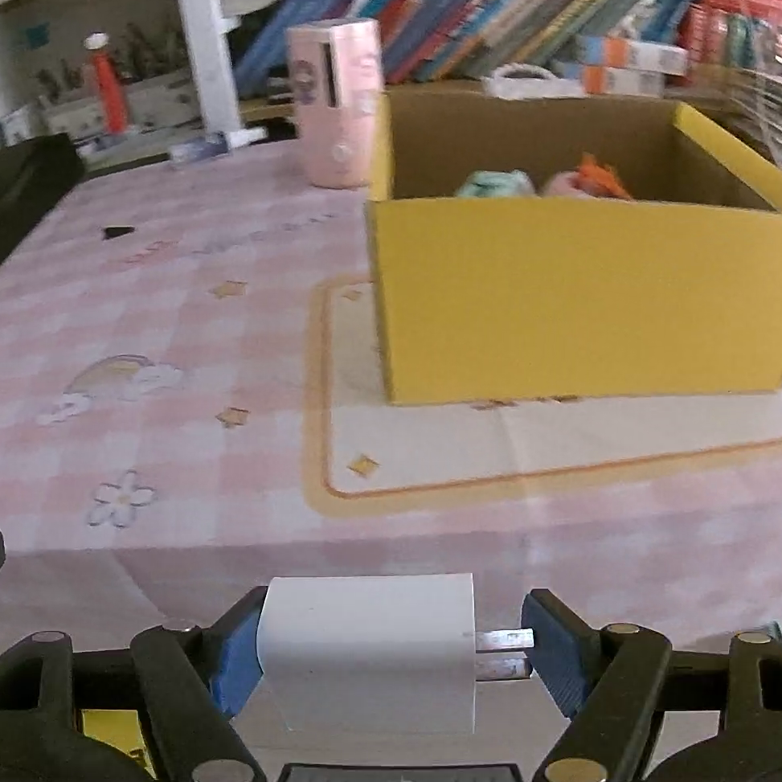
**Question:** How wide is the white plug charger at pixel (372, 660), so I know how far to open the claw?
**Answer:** 1.7 inches.

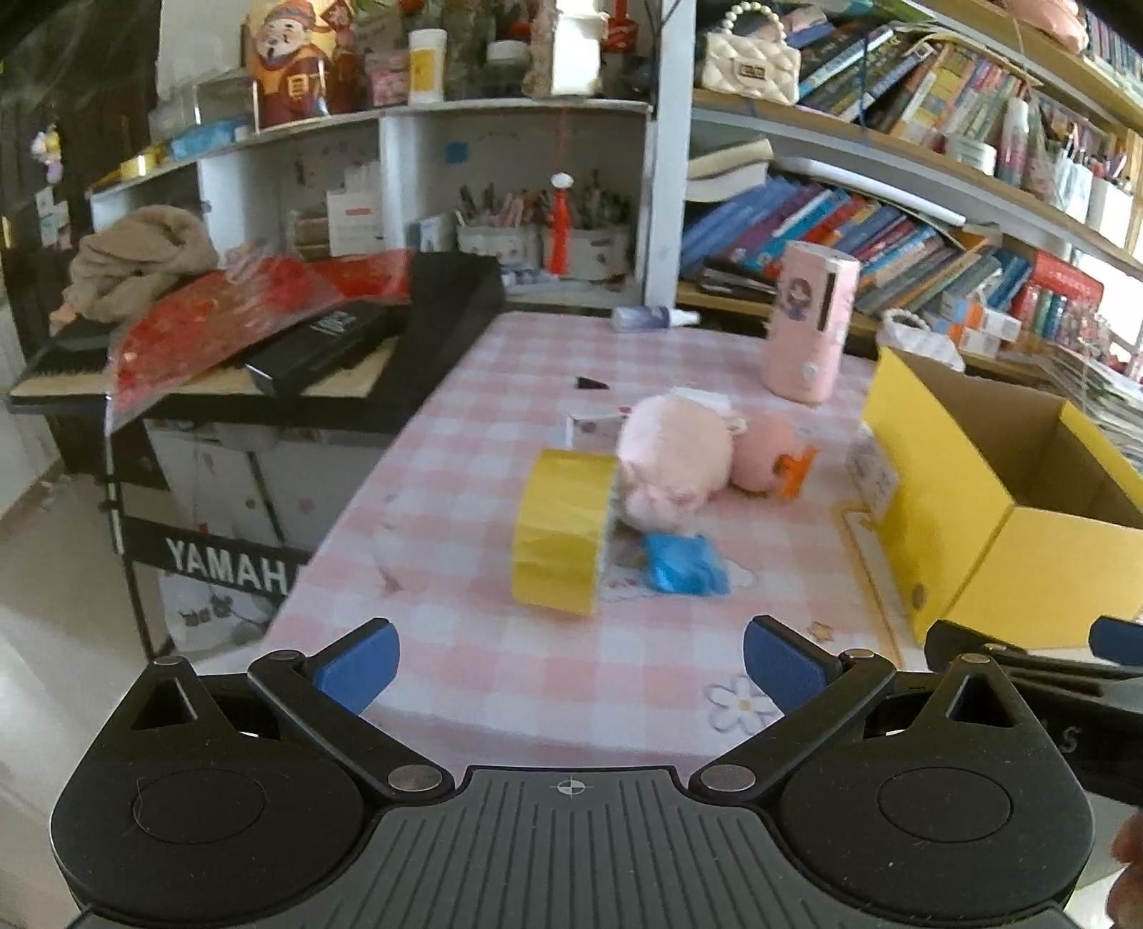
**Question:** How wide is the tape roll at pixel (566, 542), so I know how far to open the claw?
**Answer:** 1.8 inches.

